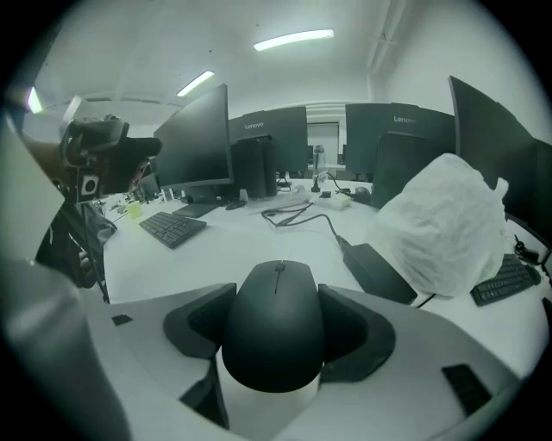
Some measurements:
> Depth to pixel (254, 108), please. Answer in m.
2.630 metres
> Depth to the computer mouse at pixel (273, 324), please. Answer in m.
0.074 metres
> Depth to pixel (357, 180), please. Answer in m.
2.172 metres
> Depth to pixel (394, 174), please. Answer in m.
0.306 metres
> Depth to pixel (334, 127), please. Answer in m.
2.611 metres
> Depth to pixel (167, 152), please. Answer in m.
0.448 metres
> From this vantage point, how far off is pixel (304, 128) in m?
0.543 metres
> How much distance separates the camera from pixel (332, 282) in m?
0.184 metres
